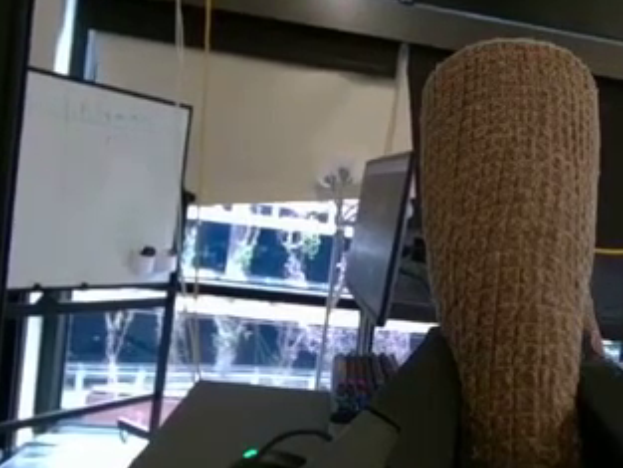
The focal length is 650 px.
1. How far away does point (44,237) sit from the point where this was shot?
283.7 cm
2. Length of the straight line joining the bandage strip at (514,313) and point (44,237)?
295.4 cm
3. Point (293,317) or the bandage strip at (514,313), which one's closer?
the bandage strip at (514,313)
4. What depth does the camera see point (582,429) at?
7.3 cm
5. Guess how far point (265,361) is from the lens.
355.2 cm
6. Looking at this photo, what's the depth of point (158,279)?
331.0 cm
